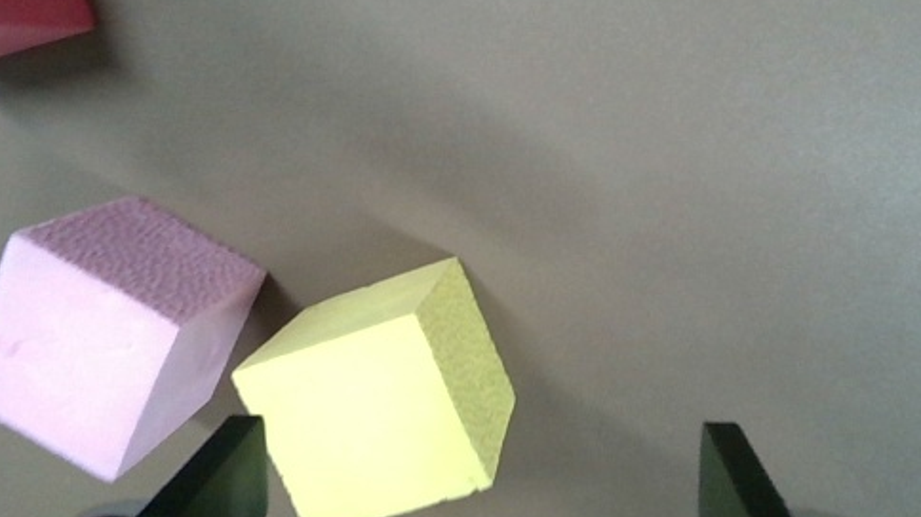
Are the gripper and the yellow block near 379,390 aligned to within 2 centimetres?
No
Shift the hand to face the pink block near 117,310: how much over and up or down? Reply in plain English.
Roughly 11.7 centimetres to the left and 1.7 centimetres up.
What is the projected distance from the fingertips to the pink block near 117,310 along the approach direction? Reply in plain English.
6.3 centimetres or so.
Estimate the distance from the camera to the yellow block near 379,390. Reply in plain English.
Approximately 22.0 centimetres.
